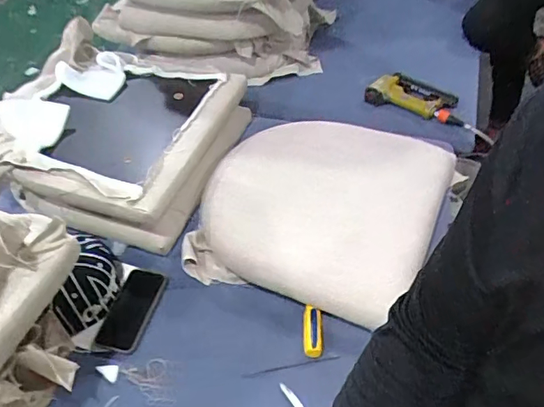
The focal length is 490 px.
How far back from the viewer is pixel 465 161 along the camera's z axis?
1.031m

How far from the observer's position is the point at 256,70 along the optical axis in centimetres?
127.6

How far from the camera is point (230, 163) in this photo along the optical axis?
3.324 feet

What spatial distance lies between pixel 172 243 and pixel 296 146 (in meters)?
0.320

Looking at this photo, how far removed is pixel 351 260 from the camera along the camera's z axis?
0.847 metres

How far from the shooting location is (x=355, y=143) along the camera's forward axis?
104.7 centimetres

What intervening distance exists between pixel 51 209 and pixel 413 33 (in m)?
1.038

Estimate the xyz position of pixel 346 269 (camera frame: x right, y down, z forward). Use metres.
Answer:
(0.129, 0.113, 0.839)

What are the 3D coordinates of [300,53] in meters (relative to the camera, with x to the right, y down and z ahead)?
(0.077, -0.399, 1.298)

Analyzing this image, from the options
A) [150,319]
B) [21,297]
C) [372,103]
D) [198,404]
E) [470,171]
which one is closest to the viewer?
[21,297]

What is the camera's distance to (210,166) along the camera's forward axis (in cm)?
107.0

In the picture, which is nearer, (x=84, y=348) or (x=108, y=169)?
(x=84, y=348)

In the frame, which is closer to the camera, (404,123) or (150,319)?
(150,319)

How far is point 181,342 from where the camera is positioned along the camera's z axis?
86.2 centimetres

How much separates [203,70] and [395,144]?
488mm

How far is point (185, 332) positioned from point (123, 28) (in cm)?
89.2

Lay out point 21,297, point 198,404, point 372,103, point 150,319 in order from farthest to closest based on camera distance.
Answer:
point 372,103, point 150,319, point 198,404, point 21,297

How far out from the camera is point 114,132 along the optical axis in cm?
106.9

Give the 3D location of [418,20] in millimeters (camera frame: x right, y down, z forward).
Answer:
(409, -510, 1363)

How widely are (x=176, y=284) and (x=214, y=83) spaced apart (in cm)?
44.8

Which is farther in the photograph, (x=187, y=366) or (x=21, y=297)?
(x=187, y=366)

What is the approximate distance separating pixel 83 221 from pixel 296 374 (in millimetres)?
555

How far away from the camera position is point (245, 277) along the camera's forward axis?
0.912 metres
